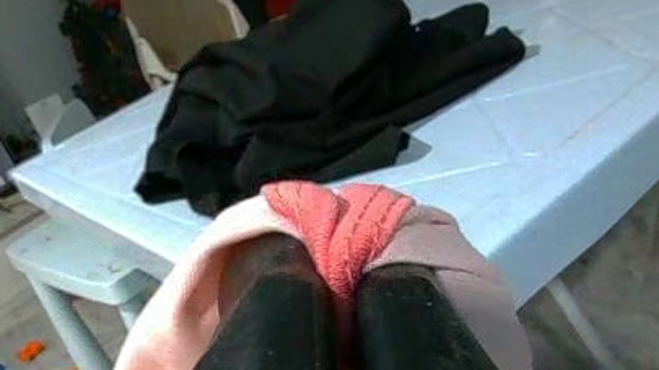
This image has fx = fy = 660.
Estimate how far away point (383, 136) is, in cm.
43.6
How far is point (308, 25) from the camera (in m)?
0.526
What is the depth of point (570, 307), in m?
0.936
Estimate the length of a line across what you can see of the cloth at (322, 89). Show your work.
True size: about 29.7 cm
Opposite edges: (146, 199), (441, 16)
Apparent size = sqrt((441 - 146)^2 + (199 - 16)^2) = 347 px
